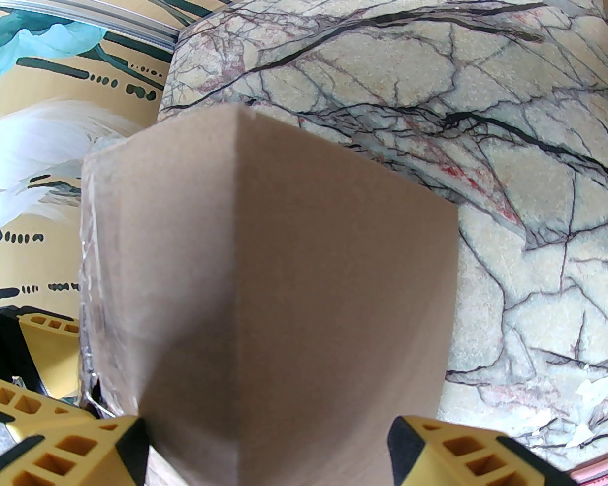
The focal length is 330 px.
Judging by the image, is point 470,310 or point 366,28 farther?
point 366,28

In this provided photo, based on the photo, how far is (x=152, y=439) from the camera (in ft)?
0.258

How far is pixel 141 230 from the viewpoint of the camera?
7.4cm

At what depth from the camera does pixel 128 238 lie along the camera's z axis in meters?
0.077

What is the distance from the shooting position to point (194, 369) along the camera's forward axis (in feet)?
0.220

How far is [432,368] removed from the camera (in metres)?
0.172

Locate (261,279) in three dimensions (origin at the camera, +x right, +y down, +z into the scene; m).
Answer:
(-0.009, 0.008, 0.068)

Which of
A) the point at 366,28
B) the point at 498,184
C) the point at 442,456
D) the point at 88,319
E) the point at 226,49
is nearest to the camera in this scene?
the point at 442,456

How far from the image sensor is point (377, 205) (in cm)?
10.7

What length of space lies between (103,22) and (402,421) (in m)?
0.645

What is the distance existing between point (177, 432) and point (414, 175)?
0.712 feet

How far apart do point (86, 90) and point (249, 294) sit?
1.830 feet

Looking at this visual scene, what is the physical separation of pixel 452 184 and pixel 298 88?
173 millimetres

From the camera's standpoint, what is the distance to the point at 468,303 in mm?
200

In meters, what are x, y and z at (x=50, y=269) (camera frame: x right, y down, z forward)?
(-0.412, 0.042, 0.420)

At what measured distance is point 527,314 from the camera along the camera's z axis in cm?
17.3

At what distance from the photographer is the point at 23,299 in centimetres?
38.1

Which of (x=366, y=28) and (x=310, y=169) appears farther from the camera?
(x=366, y=28)

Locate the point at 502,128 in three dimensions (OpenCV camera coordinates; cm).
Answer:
(14.1, -7.9, 18.6)

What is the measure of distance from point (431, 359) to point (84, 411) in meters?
0.174

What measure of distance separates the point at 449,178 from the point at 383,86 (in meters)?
0.095

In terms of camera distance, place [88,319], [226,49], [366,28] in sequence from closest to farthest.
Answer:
[88,319] → [366,28] → [226,49]

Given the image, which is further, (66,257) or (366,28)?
(66,257)
